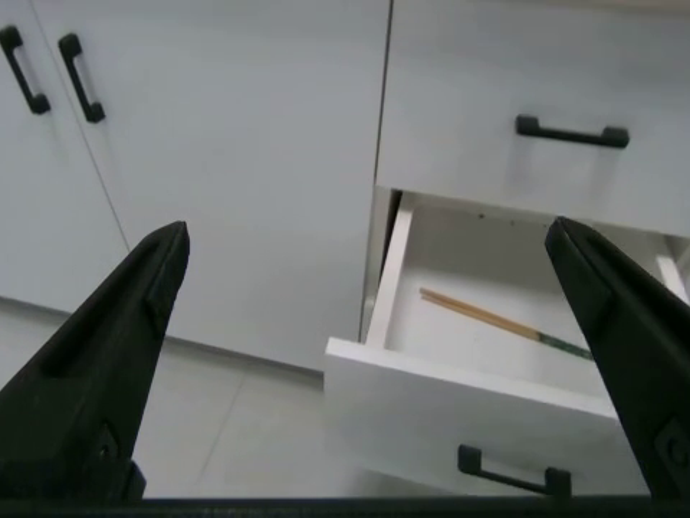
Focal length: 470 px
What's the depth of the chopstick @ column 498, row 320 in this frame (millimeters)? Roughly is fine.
Looking through the camera, the chopstick @ column 498, row 320 is about 647 mm away.

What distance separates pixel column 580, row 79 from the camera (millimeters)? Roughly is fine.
In this image, the depth of pixel column 580, row 79 is roughly 444 mm.

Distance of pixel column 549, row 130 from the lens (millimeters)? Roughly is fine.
From the viewpoint of this photo, pixel column 549, row 130 is 463 mm away.

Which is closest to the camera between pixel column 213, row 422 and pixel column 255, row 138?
Of pixel column 213, row 422 and pixel column 255, row 138, the lower depth value goes to pixel column 255, row 138.

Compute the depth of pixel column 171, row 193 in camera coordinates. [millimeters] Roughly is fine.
The photo places pixel column 171, row 193 at a depth of 649 mm.

